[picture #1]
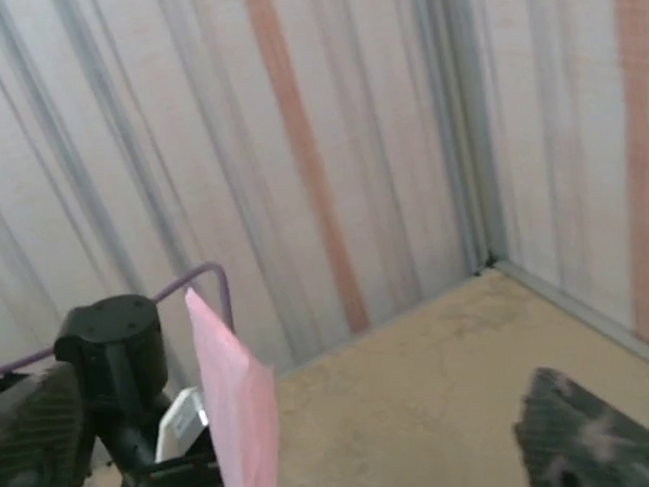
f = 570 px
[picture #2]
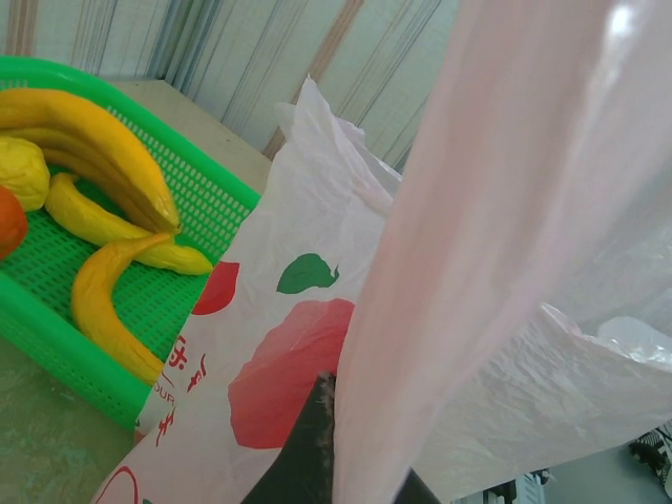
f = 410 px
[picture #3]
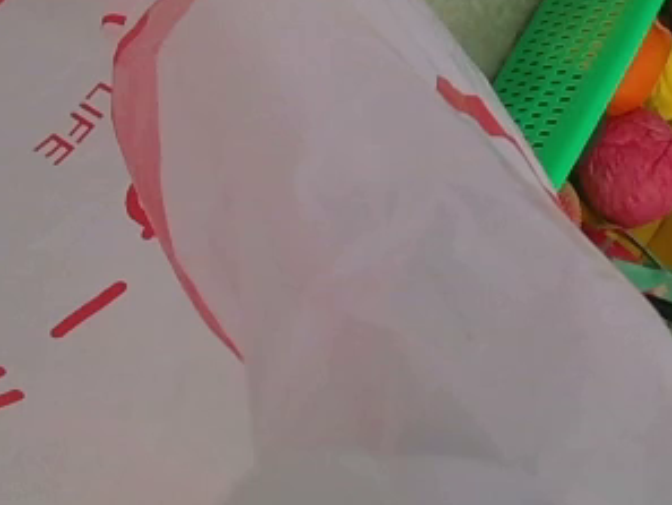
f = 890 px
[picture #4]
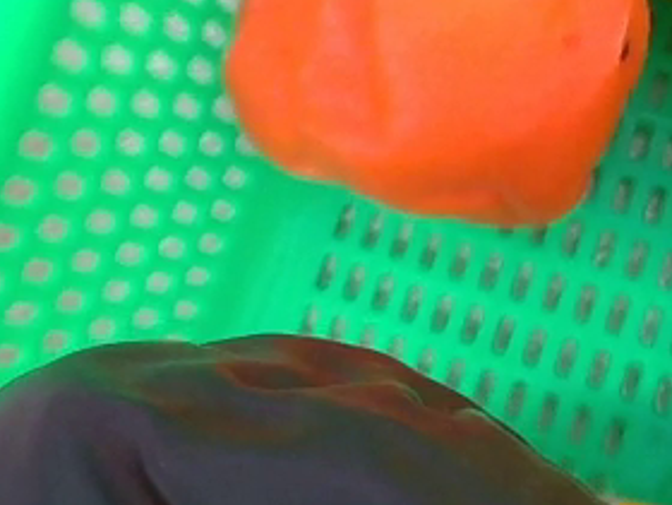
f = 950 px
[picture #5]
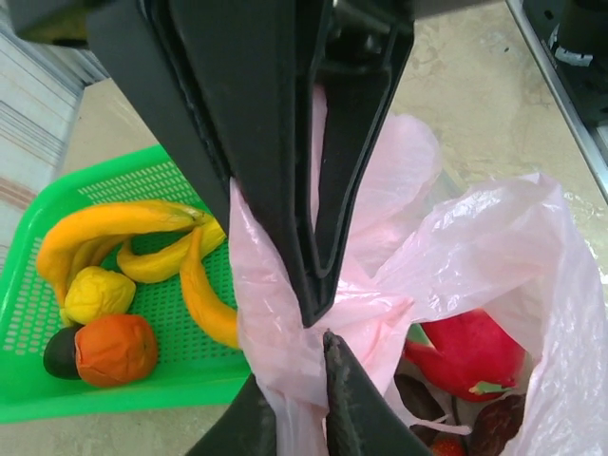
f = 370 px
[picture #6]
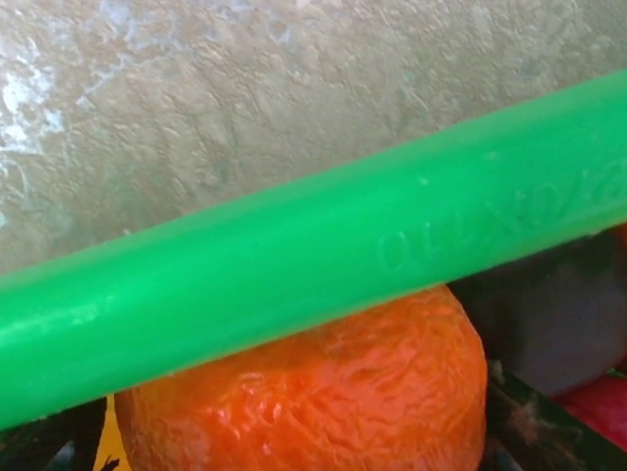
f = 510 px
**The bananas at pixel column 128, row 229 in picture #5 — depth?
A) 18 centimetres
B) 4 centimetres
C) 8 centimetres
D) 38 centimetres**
D

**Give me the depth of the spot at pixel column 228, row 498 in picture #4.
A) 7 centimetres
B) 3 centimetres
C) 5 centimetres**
A

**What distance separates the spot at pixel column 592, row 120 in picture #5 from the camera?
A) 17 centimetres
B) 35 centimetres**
B

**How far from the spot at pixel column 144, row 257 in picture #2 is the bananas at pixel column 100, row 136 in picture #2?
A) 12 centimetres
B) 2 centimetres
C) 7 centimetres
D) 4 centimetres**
A

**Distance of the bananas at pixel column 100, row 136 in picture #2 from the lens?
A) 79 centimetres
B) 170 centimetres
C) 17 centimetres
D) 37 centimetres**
D

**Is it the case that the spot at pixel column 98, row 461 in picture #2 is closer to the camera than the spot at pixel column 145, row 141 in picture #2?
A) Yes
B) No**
A

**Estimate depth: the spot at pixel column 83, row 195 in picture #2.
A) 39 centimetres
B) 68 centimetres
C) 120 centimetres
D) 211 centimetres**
A

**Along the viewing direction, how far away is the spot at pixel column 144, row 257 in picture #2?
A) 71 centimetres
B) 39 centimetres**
B

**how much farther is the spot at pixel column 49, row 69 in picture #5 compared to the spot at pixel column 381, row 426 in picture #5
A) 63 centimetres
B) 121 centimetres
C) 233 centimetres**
A

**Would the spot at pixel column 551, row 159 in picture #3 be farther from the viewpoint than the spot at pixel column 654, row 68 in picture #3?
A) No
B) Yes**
A

